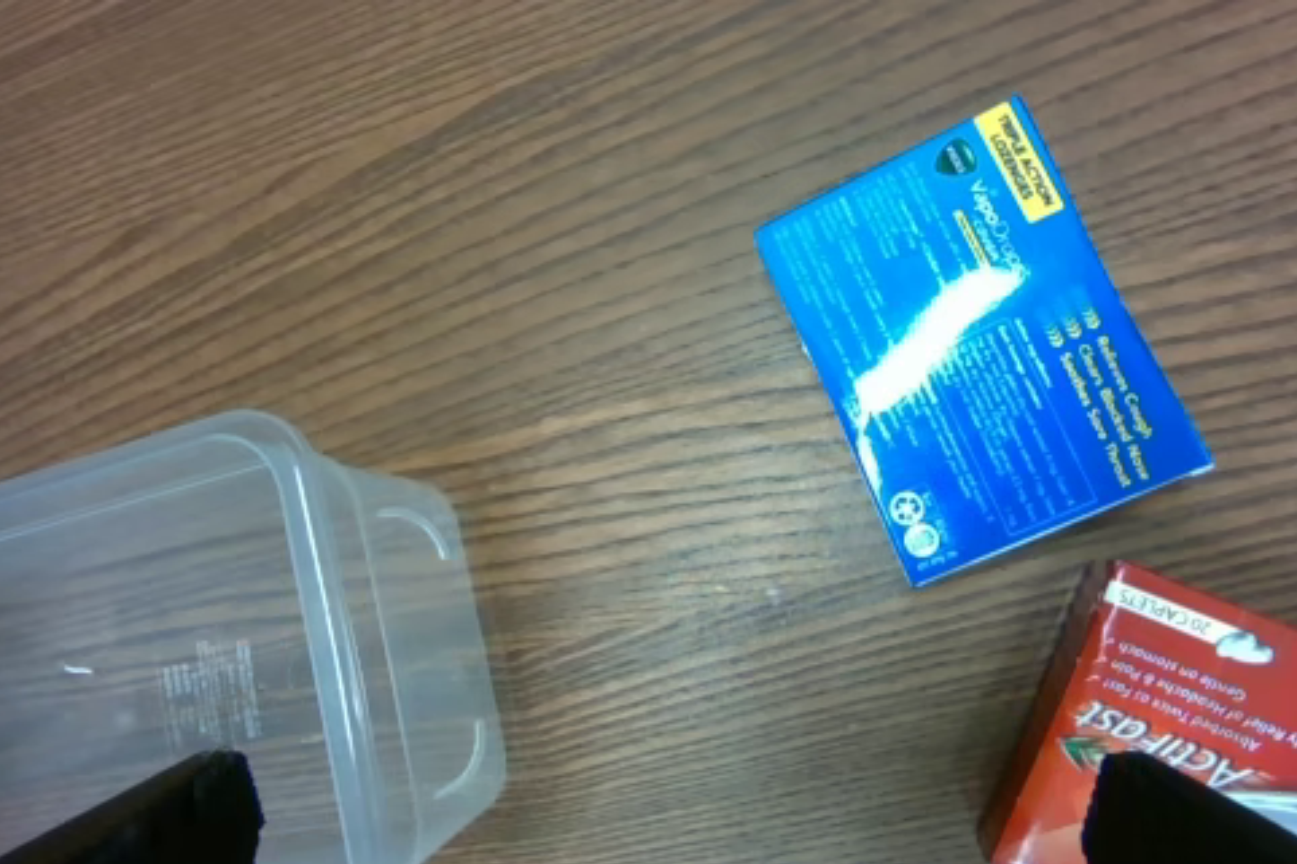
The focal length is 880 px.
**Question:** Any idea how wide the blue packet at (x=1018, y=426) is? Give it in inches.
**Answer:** It measures about 3.0 inches.

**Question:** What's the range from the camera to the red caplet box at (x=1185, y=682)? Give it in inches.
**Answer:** That's 8.5 inches.

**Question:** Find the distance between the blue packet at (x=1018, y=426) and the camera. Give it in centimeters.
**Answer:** The camera is 23.1 centimeters from the blue packet at (x=1018, y=426).

